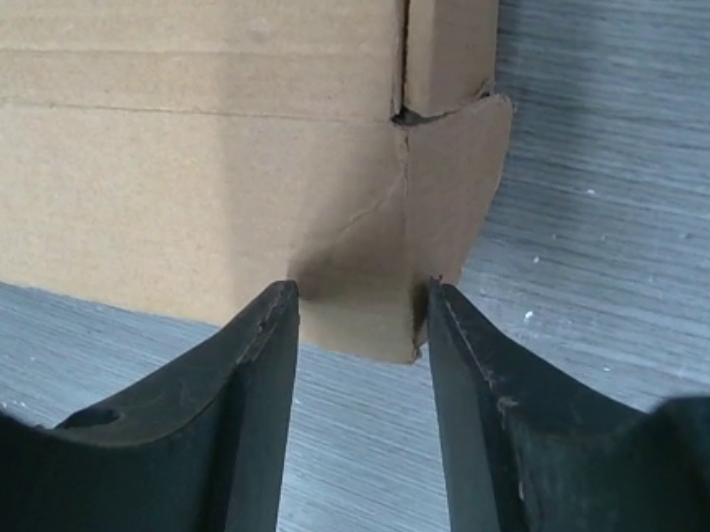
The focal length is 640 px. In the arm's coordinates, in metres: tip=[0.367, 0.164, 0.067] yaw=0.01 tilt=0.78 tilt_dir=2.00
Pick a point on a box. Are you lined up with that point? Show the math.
Box: pixel (173, 56)
Spot straight below the gripper: (357, 291)
Offset right in the picture ~ -0.038 m
Offset up in the picture ~ 0.053 m
Picture right, in the arm's axes = (cos(yaw), sin(yaw)) = (cos(0.01), sin(0.01)) = (1.000, 0.010)
Picture up, in the arm's axes = (-sin(yaw), cos(yaw)) = (-0.010, 1.000)
Move = offset right * picture right + offset up * picture up = -0.038 * (1.000, 0.010) + 0.053 * (-0.010, 1.000) = (-0.039, 0.053) m
New position = tip + move = (0.367, 0.164) + (-0.039, 0.053) = (0.328, 0.217) m
Length of the move = sqrt((-0.039)**2 + 0.053**2) = 0.066 m
Lined up (within 0.02 m)? 0.066 >= 0.02, so no
